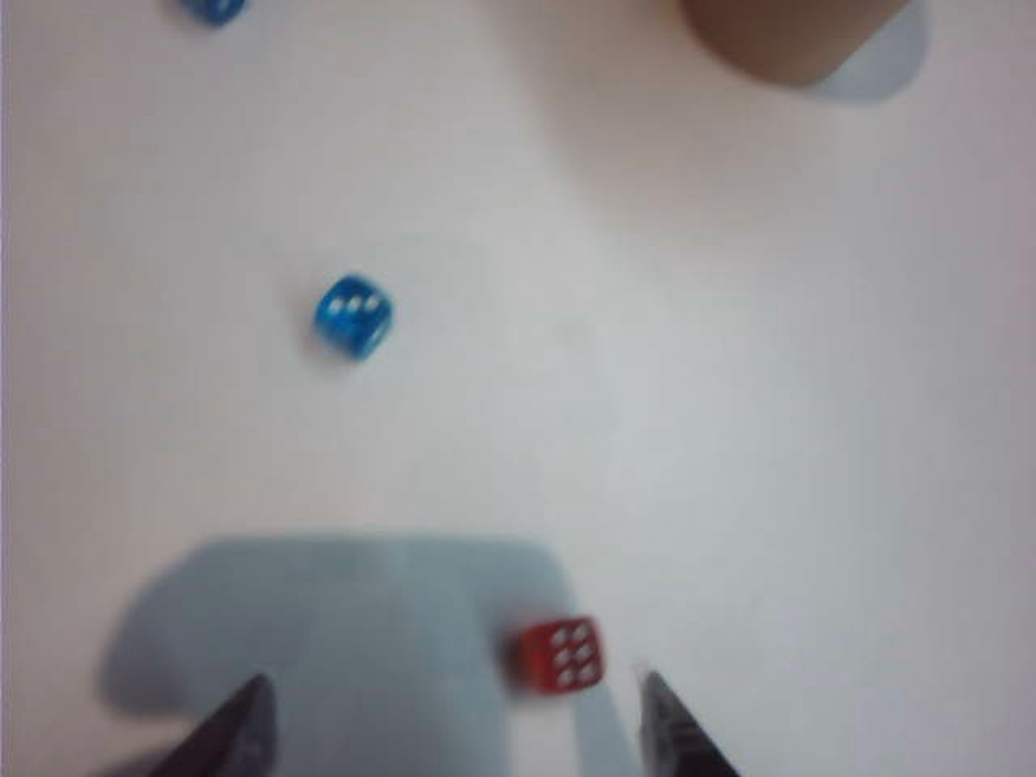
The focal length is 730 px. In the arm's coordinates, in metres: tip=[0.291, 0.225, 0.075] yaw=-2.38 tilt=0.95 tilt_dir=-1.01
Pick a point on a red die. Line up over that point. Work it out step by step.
Red die: pixel (559, 651)
Spot straight below the gripper: (415, 670)
Offset right in the image ≈ 0.023 m
Offset up in the image ≈ 0.004 m
Image right, in the arm's axes = (cos(yaw), sin(yaw)) = (cos(-2.38), sin(-2.38)) = (-0.724, -0.690)
Image up, in the arm's axes = (-sin(yaw), cos(yaw)) = (0.690, -0.724)
Move = offset right × image right + offset up × image up = 0.023 × (-0.724, -0.690) + 0.004 × (0.690, -0.724) = (-0.014, -0.019) m
Target = tip + move = (0.291, 0.225) + (-0.014, -0.019) = (0.277, 0.206) m
Distance to move = √((-0.014)² + (-0.019)²) = 0.024 m
Already lined up (within 0.02 m)? 0.024 ≥ 0.02, so no
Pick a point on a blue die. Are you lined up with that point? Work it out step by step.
Blue die: pixel (353, 311)
Spot straight below the gripper: (415, 670)
Offset right in the image ≈ -0.019 m
Offset up in the image ≈ 0.064 m
Image right, in the arm's axes = (cos(yaw), sin(yaw)) = (cos(-2.38), sin(-2.38)) = (-0.724, -0.690)
Image up, in the arm's axes = (-sin(yaw), cos(yaw)) = (0.690, -0.724)
Move = offset right × image right + offset up × image up = -0.019 × (-0.724, -0.690) + 0.064 × (0.690, -0.724) = (0.058, -0.033) m
Target = tip + move = (0.291, 0.225) + (0.058, -0.033) = (0.349, 0.192) m
Distance to move = √(0.058² + (-0.033)²) = 0.067 m
Lined up (within 0.02 m)? 0.067 ≥ 0.02, so no
